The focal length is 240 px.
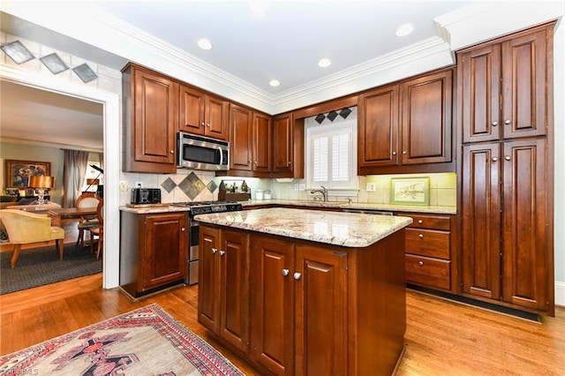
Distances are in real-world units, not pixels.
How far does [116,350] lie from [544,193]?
339cm

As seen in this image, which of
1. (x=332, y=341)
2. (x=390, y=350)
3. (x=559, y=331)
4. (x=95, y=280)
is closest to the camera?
(x=332, y=341)

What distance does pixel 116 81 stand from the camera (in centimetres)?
273

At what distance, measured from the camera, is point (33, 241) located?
11.7 feet

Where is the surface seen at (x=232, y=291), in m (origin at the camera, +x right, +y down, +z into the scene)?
(-0.31, 0.64, 1.48)

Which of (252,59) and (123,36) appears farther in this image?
(252,59)

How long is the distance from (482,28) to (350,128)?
177 centimetres

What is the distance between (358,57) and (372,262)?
2701 mm

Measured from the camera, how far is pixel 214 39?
8.42ft

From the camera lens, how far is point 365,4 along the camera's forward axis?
81.5 inches

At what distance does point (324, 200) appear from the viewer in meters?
3.90

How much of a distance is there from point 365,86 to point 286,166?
168 cm

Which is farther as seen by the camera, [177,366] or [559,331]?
[559,331]

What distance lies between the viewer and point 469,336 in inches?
70.3

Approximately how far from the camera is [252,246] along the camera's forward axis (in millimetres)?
1386

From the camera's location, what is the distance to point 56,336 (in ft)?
5.78

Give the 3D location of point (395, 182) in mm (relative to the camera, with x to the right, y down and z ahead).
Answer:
(1486, -76, 3154)

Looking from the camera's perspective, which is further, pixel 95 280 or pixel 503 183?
pixel 95 280

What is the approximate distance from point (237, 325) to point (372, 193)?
261cm

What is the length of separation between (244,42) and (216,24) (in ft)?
1.23

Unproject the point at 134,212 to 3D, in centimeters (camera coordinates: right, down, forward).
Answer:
(-146, 24, 237)

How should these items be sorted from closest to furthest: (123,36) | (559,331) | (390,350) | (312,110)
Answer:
1. (390,350)
2. (559,331)
3. (123,36)
4. (312,110)

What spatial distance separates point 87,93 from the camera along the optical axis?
98.7 inches
